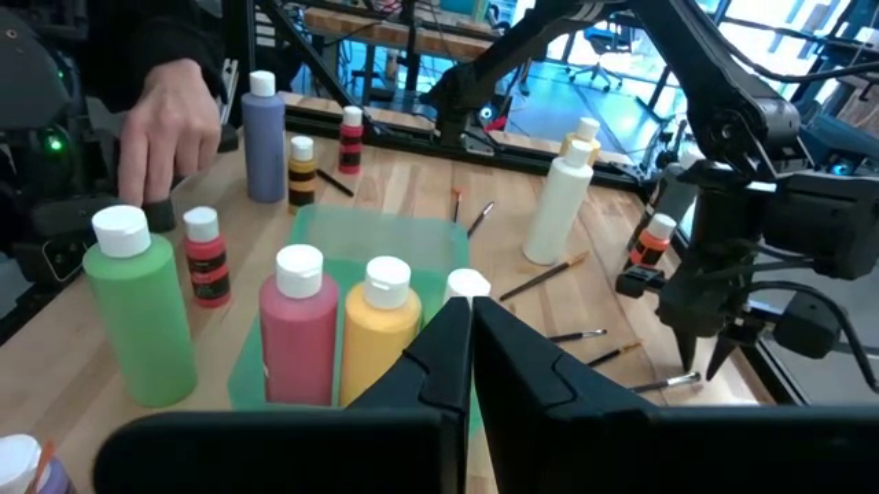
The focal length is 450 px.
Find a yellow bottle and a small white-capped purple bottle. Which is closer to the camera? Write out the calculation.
Yellow bottle: at (587, 129), depth ≈ 59.6 cm
Small white-capped purple bottle: at (261, 102), depth ≈ 52.2 cm
Compare the depths: 52.2 < 59.6
Closer: small white-capped purple bottle
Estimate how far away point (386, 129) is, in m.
0.81
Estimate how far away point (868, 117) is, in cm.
290.8
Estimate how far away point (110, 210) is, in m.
0.27
